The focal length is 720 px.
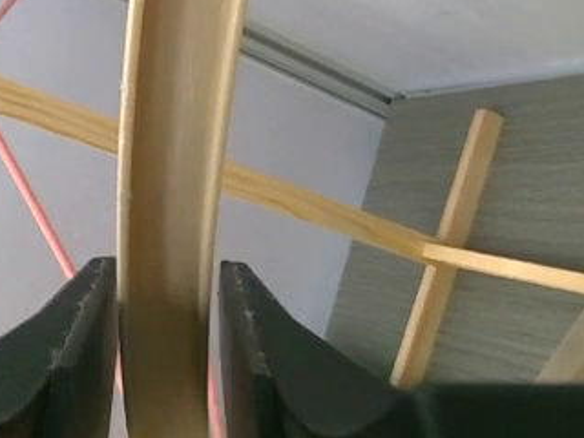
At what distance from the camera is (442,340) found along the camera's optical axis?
649 millimetres

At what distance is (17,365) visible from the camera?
84 millimetres

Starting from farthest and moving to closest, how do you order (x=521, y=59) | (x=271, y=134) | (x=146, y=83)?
(x=271, y=134)
(x=521, y=59)
(x=146, y=83)

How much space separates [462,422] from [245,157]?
28.85 inches

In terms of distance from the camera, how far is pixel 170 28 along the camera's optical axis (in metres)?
0.102

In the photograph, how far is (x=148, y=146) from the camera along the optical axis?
0.353 ft

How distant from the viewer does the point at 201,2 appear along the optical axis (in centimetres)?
10.2

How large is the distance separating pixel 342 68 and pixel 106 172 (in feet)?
0.929

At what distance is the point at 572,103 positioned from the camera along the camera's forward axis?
617mm

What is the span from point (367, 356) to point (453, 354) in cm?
11.0

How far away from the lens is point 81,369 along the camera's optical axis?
0.091 metres

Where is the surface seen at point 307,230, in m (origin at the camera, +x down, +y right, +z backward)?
(0.013, 0.015, -0.805)

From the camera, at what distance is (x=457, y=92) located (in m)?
0.732

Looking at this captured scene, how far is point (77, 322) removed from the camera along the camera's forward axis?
101mm

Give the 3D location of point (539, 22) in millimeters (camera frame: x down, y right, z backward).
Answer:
(-151, 187, -575)

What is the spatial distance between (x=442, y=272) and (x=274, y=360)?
22.77 inches

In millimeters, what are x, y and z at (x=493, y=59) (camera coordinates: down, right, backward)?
(-144, 178, -668)

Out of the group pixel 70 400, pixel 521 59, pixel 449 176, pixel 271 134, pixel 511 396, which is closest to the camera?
pixel 511 396

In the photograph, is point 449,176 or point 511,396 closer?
point 511,396

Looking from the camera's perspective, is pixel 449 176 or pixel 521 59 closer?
pixel 521 59

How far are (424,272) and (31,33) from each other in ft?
1.413

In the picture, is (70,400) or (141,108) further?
(141,108)

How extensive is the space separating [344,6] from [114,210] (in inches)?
11.43
